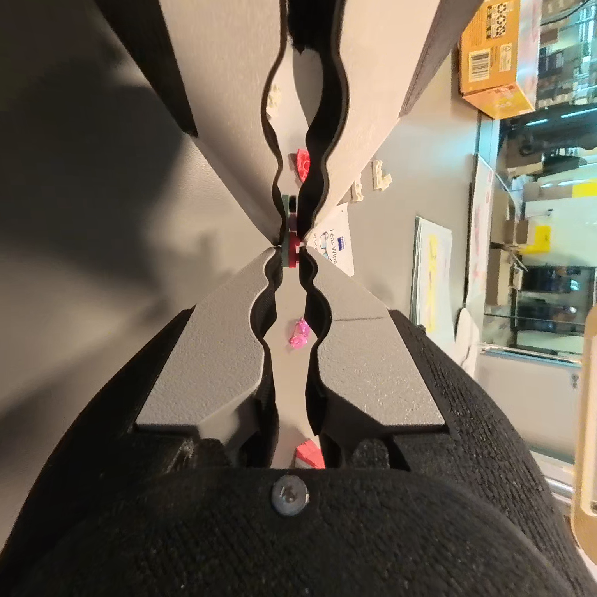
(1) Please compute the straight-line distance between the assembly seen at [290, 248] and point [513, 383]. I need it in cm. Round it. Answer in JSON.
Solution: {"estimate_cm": 431}
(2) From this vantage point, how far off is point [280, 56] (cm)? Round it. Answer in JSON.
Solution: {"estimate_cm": 7}
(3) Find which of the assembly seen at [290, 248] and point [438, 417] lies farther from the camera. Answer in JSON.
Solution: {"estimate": "assembly seen at [290, 248]"}
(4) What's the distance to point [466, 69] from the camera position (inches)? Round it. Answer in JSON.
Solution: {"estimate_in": 14}
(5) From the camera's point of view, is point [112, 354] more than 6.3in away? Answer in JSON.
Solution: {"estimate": false}
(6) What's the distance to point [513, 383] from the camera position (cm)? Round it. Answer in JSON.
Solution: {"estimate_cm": 360}
